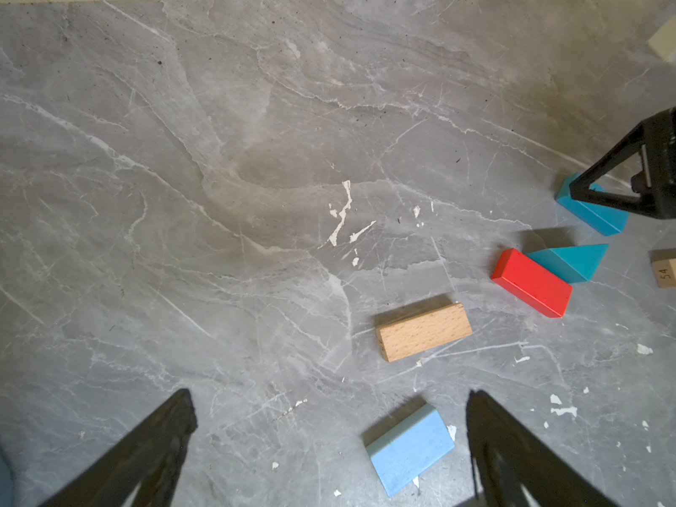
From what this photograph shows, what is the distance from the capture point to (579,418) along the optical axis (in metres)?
0.25

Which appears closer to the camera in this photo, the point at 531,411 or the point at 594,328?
the point at 531,411

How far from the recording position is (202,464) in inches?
7.91

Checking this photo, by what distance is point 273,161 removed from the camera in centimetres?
25.7

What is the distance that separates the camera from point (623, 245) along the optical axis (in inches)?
11.35

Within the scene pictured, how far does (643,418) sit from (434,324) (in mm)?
198

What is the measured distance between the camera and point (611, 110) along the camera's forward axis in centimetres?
32.4

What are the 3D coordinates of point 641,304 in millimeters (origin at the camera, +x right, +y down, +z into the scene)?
(281, 44, 277)

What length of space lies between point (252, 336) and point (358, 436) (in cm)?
10.8

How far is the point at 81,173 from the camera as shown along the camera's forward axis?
0.23 metres

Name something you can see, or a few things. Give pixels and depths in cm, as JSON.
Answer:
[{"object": "light-blue block", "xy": [410, 448], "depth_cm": 21.0}]

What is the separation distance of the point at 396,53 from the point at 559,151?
19.5 centimetres

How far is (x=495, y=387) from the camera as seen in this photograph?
24.2 cm

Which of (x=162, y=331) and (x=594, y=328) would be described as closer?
(x=162, y=331)

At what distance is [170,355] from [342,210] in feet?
0.58

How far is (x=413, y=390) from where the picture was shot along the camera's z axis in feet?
0.76

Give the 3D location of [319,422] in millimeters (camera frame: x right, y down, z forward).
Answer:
(-15, 120, 218)
